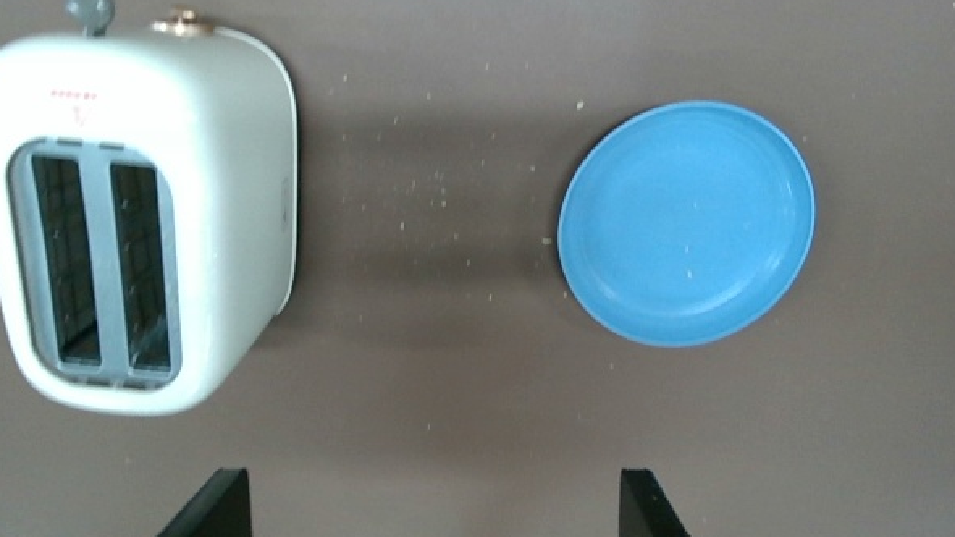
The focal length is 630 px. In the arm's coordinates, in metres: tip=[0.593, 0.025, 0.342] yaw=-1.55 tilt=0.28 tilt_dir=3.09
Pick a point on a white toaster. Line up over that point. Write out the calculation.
White toaster: pixel (125, 230)
Going straight down, the gripper lands at: (471, 163)
Gap right in the picture ≈ -0.192 m
Gap up in the picture ≈ 0.002 m
Picture right, in the arm's axes = (cos(yaw), sin(yaw)) = (cos(-1.55), sin(-1.55)) = (0.021, -1.000)
Picture up, in the arm's axes = (-sin(yaw), cos(yaw)) = (1.000, 0.021)
Move = gap right × picture right + gap up × picture up = -0.192 × (0.021, -1.000) + 0.002 × (1.000, 0.021) = (-0.002, 0.192) m
Target = tip + move = (0.593, 0.025) + (-0.002, 0.192) = (0.591, 0.217) m
Distance to move = √((-0.002)² + 0.192²) = 0.192 m
Lined up before the move (within 0.02 m)? 0.192 ≥ 0.02, so no
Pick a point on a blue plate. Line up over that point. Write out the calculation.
Blue plate: pixel (689, 220)
Going straight down, the gripper lands at: (471, 163)
Gap right in the picture ≈ 0.172 m
Gap up in the picture ≈ -0.048 m
Picture right, in the arm's axes = (cos(yaw), sin(yaw)) = (cos(-1.55), sin(-1.55)) = (0.021, -1.000)
Picture up, in the arm's axes = (-sin(yaw), cos(yaw)) = (1.000, 0.021)
Move = gap right × picture right + gap up × picture up = 0.172 × (0.021, -1.000) + (-0.048) × (1.000, 0.021) = (-0.044, -0.173) m
Target = tip + move = (0.593, 0.025) + (-0.044, -0.173) = (0.549, -0.148) m
Distance to move = √((-0.044)² + (-0.173)²) = 0.179 m
Lined up before the move (within 0.02 m)? 0.179 ≥ 0.02, so no
